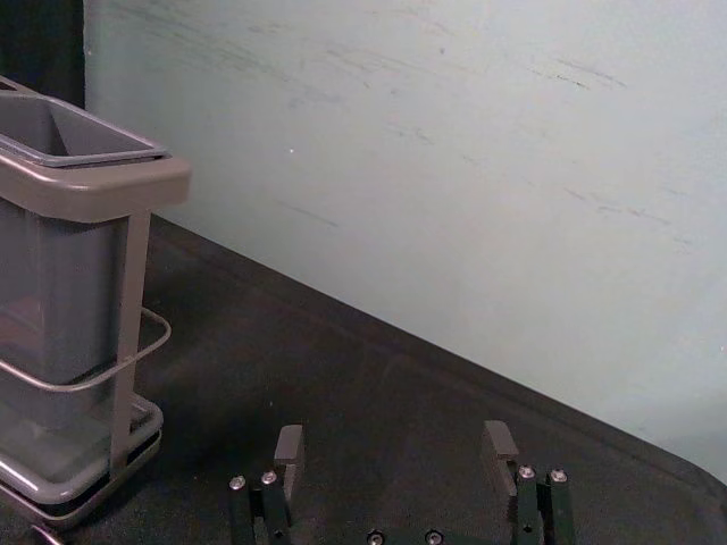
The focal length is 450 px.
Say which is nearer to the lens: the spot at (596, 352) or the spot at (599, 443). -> spot at (599, 443)
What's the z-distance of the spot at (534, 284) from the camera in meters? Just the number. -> 0.682
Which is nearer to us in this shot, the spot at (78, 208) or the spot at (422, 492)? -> spot at (78, 208)
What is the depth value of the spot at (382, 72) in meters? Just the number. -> 0.645
